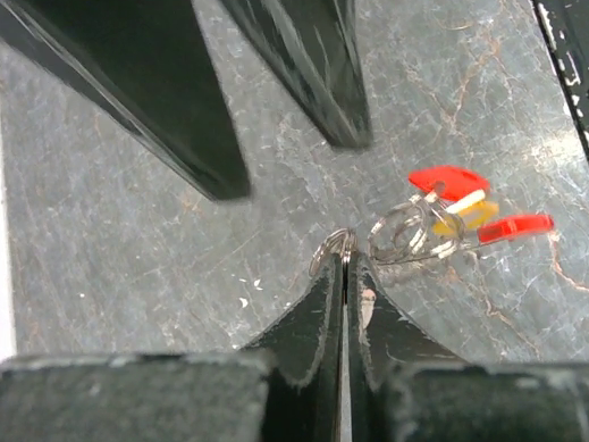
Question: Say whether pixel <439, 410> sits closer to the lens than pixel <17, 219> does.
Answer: Yes.

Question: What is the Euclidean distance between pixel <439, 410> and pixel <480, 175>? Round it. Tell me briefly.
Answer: I'd say 17 in.

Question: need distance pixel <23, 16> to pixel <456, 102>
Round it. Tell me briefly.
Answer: The distance is about 15 in.

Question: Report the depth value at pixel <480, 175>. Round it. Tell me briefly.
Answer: Approximately 16 in.

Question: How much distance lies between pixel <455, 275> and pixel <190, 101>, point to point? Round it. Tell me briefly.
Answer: That's roughly 14 in.

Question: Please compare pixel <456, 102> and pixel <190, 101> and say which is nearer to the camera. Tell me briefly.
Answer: That would be pixel <190, 101>.

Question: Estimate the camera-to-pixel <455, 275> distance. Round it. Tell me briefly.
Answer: Roughly 17 in from the viewpoint.

